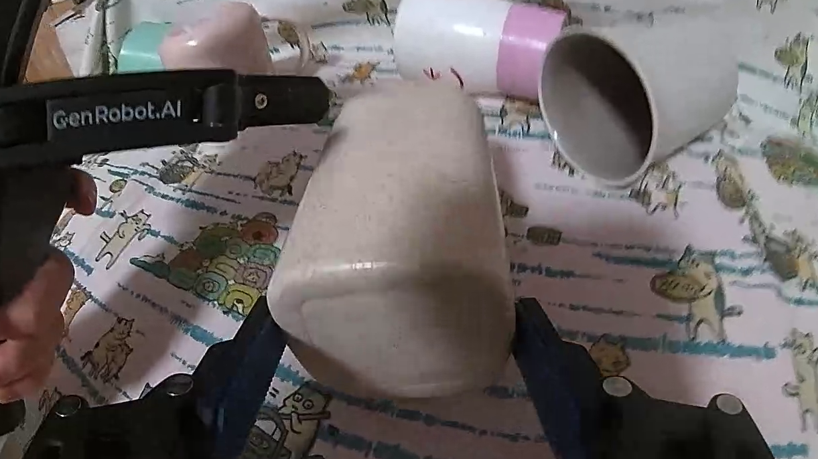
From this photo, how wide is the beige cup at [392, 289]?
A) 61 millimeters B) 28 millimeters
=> A)
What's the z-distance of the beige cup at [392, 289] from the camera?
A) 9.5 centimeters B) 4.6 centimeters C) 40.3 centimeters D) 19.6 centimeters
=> A)
